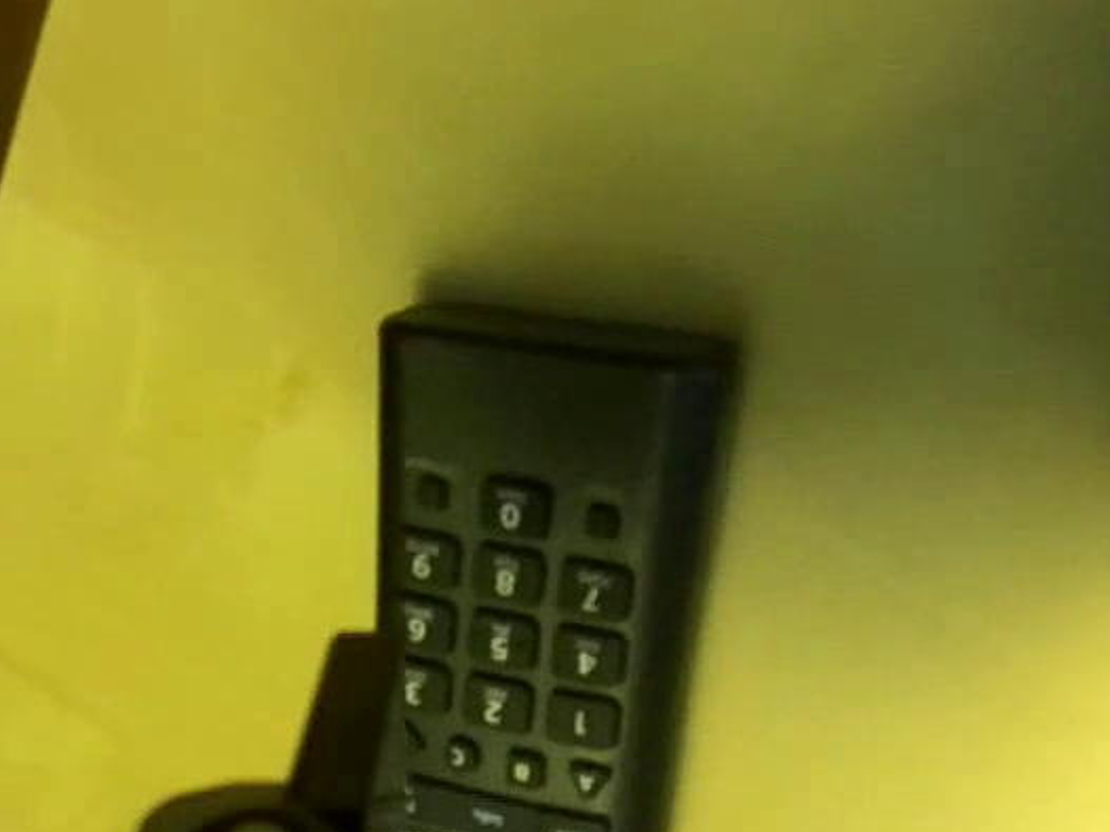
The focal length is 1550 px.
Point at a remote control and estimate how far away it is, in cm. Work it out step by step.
Pixel: (549, 412)
Opposite edges: (379, 619), (686, 661)
Apparent size = √((686 − 379)² + (661 − 619)²) = 310 px
True size ≈ 4.7 cm
Depth = focal length × true size / apparent size = 1550 × 4.7 / 310 = 23.5 cm
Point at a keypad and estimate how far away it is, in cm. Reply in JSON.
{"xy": [511, 609], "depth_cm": 22.9}
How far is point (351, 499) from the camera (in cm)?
26.1
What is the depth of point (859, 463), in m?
0.227
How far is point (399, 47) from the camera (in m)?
0.238
